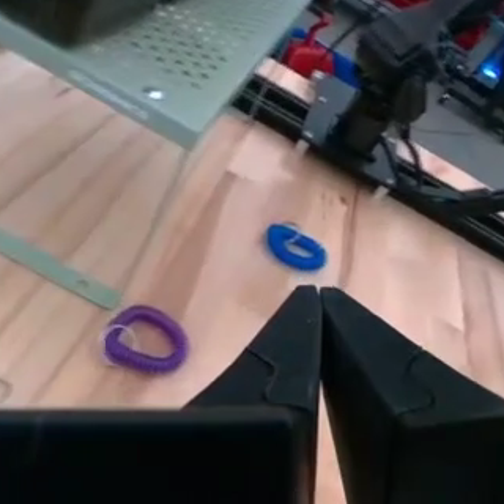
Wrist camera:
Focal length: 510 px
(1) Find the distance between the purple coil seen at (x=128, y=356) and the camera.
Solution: 0.309 m.
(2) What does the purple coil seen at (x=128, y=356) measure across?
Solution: 0.051 m.
